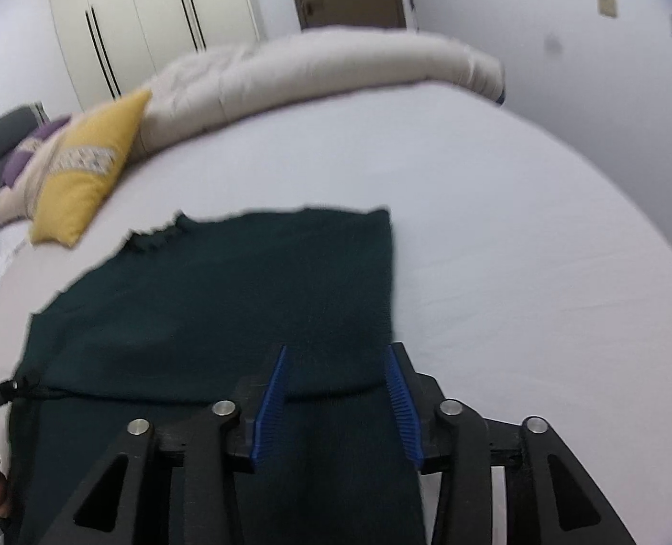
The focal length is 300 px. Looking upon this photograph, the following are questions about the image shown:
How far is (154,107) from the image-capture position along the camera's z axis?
0.564 m

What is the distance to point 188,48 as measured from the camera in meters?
1.512

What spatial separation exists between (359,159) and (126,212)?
40.8cm

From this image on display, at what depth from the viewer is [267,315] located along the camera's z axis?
196mm

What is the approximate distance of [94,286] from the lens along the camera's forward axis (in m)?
0.275

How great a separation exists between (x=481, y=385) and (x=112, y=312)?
12.65 inches

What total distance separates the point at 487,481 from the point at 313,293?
0.164 meters

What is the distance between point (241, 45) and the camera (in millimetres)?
812

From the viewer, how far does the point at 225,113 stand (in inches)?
23.16

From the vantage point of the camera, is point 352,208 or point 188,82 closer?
point 352,208

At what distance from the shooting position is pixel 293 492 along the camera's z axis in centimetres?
11.5

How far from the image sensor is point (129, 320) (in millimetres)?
220

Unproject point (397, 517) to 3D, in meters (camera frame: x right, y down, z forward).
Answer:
(0.027, 0.110, 0.098)

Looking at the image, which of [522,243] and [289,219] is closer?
[522,243]

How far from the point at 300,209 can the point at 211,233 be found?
0.310ft

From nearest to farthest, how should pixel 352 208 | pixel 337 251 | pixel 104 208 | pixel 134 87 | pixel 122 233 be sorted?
1. pixel 337 251
2. pixel 352 208
3. pixel 122 233
4. pixel 104 208
5. pixel 134 87

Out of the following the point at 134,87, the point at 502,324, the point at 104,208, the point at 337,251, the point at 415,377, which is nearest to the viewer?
the point at 415,377

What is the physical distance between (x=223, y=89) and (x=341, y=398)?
26.73 inches

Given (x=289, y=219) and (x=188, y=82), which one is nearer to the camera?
(x=289, y=219)

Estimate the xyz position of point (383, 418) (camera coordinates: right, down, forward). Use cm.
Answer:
(2.4, 7.5, 13.7)

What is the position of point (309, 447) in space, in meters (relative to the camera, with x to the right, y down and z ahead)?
(-0.014, 0.087, 0.130)

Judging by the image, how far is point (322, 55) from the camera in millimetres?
531

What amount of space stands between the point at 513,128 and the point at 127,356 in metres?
0.524
